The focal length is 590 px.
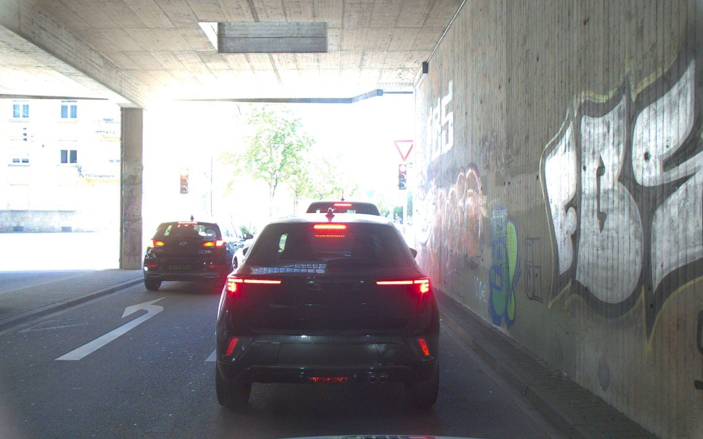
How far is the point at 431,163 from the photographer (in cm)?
1327

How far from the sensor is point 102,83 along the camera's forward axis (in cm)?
1261

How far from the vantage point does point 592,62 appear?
5.08 metres

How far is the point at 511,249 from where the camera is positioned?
7.30m

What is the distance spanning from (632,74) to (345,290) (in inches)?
104

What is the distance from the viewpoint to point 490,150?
8326 mm

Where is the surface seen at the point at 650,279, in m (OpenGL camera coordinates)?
(2.05, -0.42, -4.13)

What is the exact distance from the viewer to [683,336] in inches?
147

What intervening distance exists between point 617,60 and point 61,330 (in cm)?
717

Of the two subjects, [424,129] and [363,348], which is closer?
[363,348]

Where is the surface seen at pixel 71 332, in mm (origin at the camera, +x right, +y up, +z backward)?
(-3735, -1457, -7727)

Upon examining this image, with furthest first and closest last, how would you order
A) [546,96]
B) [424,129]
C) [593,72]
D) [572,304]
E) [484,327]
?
[424,129] → [484,327] → [546,96] → [572,304] → [593,72]

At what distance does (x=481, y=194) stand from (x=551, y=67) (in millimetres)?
3096

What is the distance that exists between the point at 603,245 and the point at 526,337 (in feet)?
7.33

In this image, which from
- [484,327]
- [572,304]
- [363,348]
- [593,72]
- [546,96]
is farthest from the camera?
[484,327]

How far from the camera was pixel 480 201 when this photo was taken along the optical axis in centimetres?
888

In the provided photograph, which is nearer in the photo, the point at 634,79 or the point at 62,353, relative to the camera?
the point at 634,79

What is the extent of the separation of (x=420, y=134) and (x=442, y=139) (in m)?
3.06

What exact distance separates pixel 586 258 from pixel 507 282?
93.3 inches

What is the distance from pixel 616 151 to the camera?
465cm

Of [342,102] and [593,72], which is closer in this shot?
[593,72]

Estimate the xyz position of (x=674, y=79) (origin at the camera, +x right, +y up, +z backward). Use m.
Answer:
(2.08, 0.86, -3.89)

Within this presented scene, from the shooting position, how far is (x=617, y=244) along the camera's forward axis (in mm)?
4642
